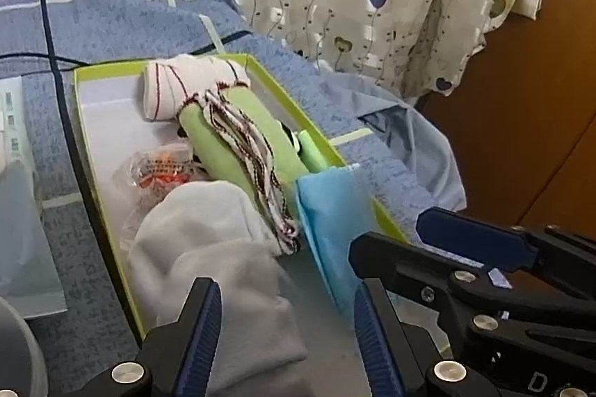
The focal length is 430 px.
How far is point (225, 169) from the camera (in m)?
0.234
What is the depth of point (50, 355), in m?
0.173
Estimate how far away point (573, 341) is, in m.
0.088
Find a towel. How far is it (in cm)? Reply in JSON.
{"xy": [172, 80], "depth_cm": 28.9}
